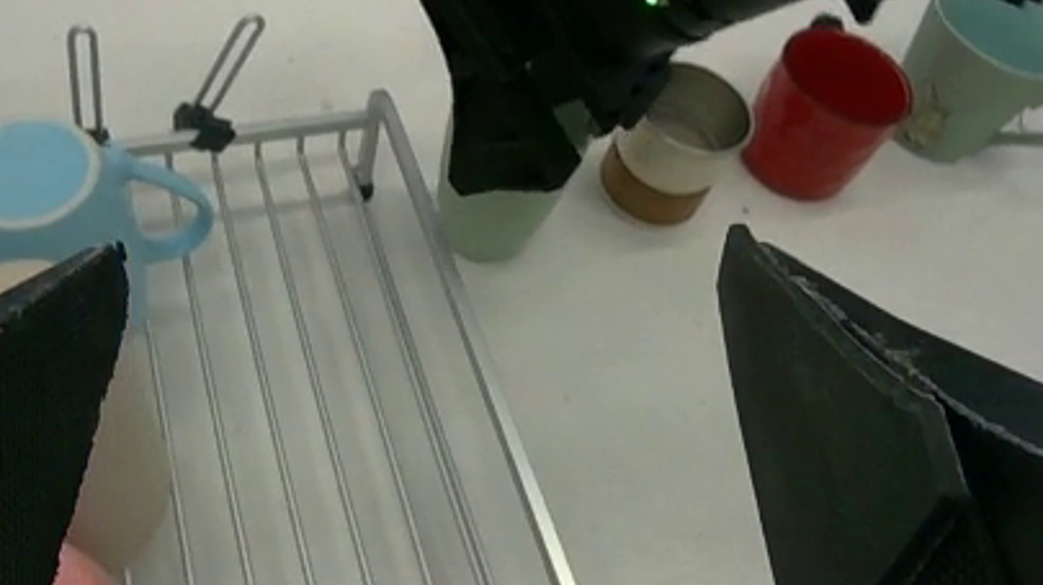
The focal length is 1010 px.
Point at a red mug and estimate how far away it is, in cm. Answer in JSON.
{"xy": [827, 112], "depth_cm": 61.5}
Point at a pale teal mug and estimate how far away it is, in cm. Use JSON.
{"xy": [990, 68], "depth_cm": 65.2}
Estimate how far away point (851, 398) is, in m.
0.095
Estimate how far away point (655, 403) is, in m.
0.554
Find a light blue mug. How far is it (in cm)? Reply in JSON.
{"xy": [50, 204], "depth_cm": 38.5}
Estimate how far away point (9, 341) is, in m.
0.115
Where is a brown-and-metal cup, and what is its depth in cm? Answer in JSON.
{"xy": [678, 145], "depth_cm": 57.5}
